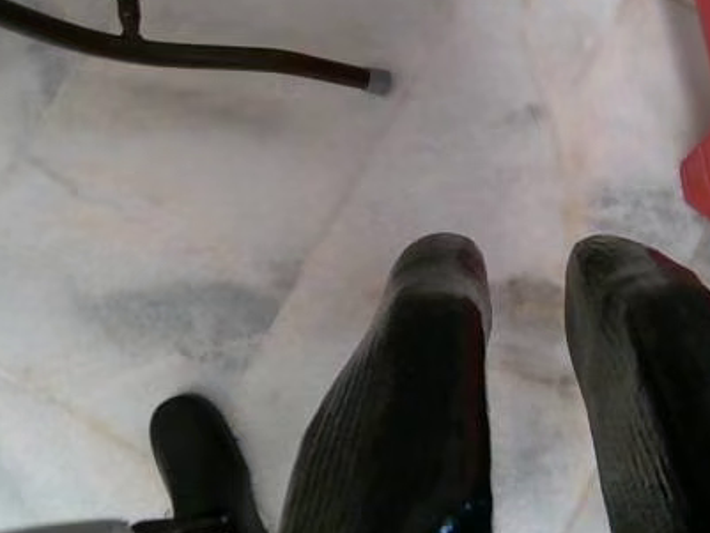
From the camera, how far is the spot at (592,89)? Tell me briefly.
Estimated at 68.7 centimeters.
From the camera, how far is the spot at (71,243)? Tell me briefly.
Estimated at 73.4 centimeters.
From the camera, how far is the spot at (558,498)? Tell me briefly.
Estimated at 65.3 centimeters.
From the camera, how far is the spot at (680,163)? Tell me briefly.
Estimated at 66.9 centimeters.
